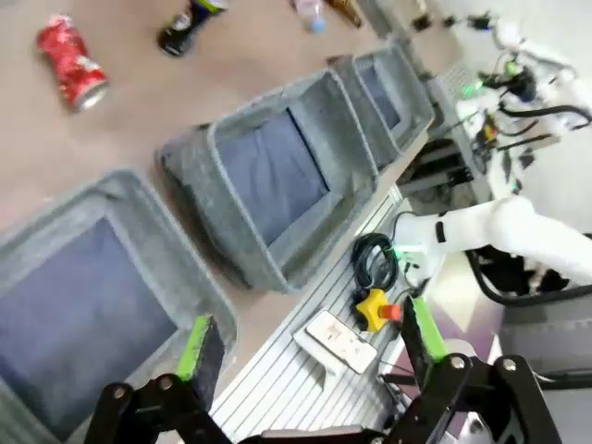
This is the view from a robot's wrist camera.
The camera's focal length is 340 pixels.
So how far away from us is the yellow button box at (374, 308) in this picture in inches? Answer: 29.7
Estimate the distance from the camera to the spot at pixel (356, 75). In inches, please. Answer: 22.4
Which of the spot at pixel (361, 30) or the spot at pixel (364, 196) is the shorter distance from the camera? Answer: spot at pixel (364, 196)
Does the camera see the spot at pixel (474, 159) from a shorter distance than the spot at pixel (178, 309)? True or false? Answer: False.
